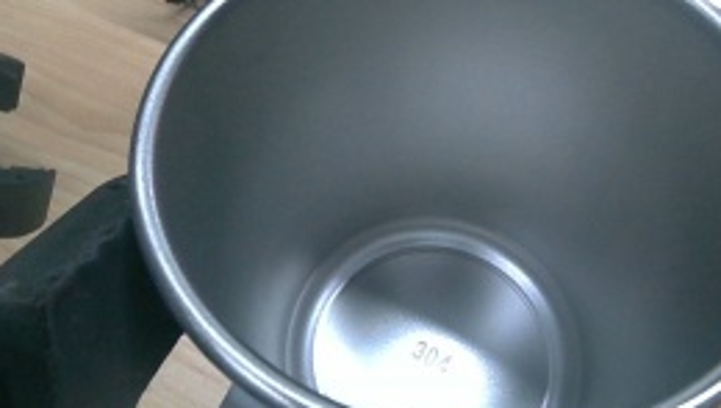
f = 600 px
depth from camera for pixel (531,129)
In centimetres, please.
10.9

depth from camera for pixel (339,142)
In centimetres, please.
11.0

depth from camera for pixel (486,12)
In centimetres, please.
9.8

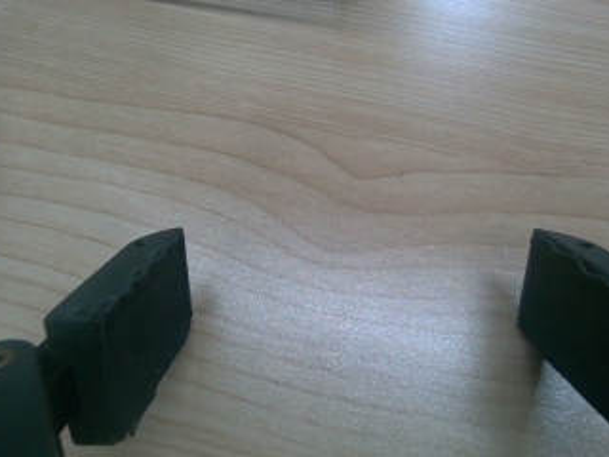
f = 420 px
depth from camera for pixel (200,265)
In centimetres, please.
11.1

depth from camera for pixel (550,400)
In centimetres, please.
9.2

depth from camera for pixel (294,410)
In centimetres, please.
9.3

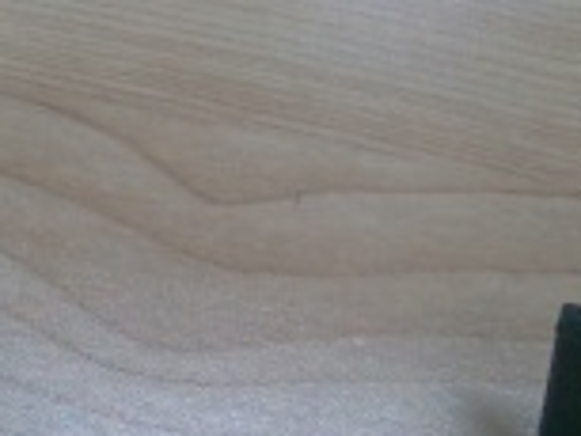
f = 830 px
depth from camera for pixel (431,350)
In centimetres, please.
11.6

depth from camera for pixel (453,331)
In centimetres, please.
11.8

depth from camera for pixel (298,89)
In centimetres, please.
13.8

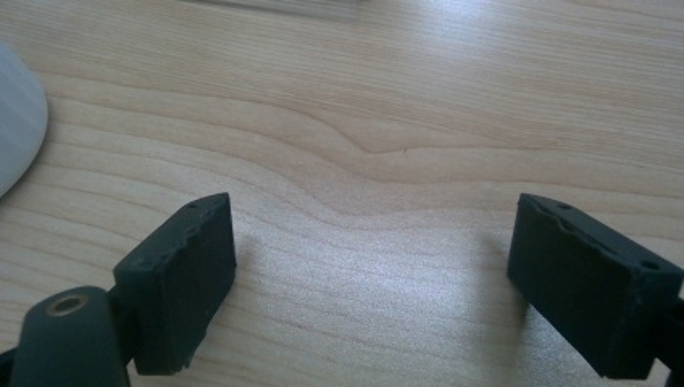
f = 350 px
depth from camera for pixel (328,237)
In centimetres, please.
10.8

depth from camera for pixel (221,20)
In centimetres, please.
15.6

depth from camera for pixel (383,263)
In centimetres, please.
10.4

